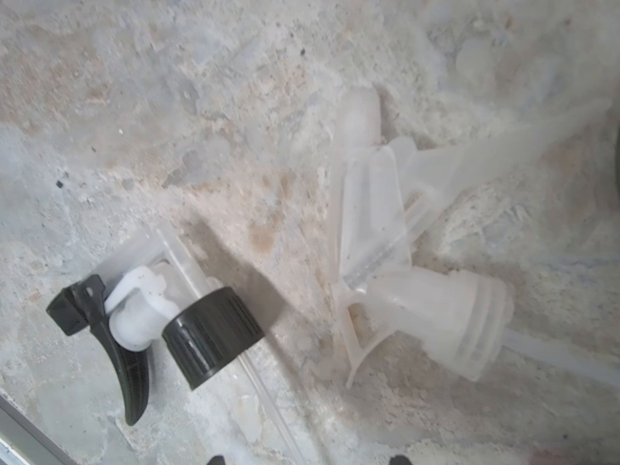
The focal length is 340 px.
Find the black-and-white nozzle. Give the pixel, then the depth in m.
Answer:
[161,323], 0.123 m

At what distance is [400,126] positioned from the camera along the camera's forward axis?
127 mm

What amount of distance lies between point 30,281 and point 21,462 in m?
0.085

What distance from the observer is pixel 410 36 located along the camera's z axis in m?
0.126

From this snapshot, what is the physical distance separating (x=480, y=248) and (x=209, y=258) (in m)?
0.104

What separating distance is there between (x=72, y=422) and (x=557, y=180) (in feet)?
0.727

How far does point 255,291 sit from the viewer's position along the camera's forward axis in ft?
0.444

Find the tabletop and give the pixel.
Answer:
[99,113]

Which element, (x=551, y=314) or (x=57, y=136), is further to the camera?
(x=57, y=136)

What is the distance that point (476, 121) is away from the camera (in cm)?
12.4

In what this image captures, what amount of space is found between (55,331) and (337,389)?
0.129 meters

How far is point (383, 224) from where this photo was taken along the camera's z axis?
113 millimetres

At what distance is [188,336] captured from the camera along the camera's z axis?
0.111 m

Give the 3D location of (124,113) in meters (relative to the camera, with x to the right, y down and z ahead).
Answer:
(-0.074, -0.043, 0.141)

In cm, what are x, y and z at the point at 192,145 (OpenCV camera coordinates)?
(-4.6, -3.1, 13.8)

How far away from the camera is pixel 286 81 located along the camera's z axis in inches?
5.21

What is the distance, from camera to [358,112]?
0.117 m

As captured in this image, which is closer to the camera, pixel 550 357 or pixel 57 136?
pixel 550 357
